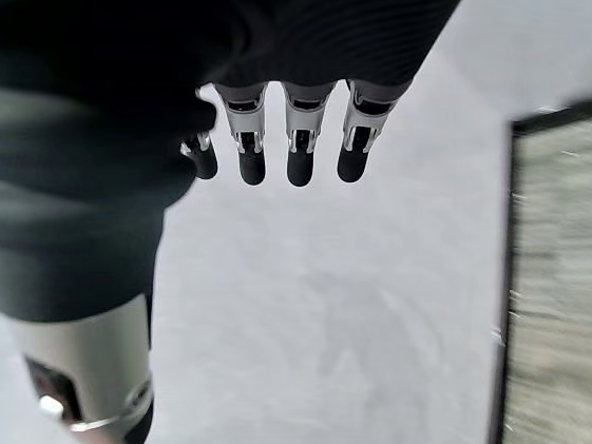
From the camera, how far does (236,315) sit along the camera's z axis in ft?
1.23

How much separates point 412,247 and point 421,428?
30.3 cm

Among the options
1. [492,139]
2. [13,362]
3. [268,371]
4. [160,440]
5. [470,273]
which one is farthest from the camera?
[492,139]

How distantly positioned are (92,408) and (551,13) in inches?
29.60

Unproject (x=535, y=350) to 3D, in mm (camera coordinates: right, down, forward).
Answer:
(471, 255, 661)

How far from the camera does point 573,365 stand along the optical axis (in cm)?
60.9

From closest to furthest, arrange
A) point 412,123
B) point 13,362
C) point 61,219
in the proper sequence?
point 61,219, point 13,362, point 412,123

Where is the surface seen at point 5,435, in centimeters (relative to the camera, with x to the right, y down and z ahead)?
(-24.0, 17.6, 24.9)

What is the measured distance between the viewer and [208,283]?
0.36 metres

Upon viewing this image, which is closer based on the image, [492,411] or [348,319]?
[348,319]

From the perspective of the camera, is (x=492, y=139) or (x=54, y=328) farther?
(x=492, y=139)

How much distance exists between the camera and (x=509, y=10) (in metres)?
0.57

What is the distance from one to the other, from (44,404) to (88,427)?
0.01 metres

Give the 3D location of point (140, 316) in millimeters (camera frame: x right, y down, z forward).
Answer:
(-34, 21, 71)

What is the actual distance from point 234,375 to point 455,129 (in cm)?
58.7

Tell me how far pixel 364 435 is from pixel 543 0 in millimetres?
705

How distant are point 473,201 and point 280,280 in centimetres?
46.8

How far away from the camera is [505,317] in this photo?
2.364 ft

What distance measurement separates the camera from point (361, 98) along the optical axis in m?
0.13

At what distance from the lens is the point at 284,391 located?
0.40 m

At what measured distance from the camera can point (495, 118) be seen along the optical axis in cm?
74.8

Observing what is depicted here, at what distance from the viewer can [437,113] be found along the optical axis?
629 millimetres

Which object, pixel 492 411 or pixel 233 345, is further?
pixel 492 411
